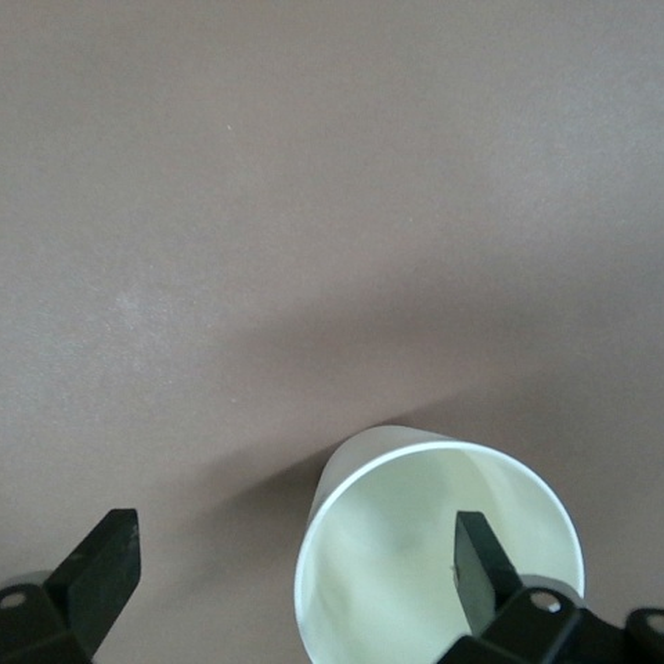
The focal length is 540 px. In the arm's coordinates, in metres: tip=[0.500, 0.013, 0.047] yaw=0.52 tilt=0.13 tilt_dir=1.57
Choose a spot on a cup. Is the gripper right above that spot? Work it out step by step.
Cup: at (396, 583)
Where the gripper would land: (297, 540)
Gap right in the picture ≈ 0.038 m
Gap up in the picture ≈ -0.033 m
Picture right, in the arm's axes = (cos(yaw), sin(yaw)) = (cos(0.52), sin(0.52)) = (0.868, 0.497)
Picture up, in the arm's axes = (-sin(yaw), cos(yaw)) = (-0.497, 0.868)
Move = gap right * picture right + gap up * picture up = 0.038 * (0.868, 0.497) + (-0.033) * (-0.497, 0.868) = (0.049, -0.010) m
Target = tip + move = (0.500, 0.013) + (0.049, -0.010) = (0.549, 0.003) m
Length of the move = sqrt(0.049^2 + (-0.010)^2) = 0.050 m
Lined up (within 0.02 m)? 0.050 >= 0.02, so no
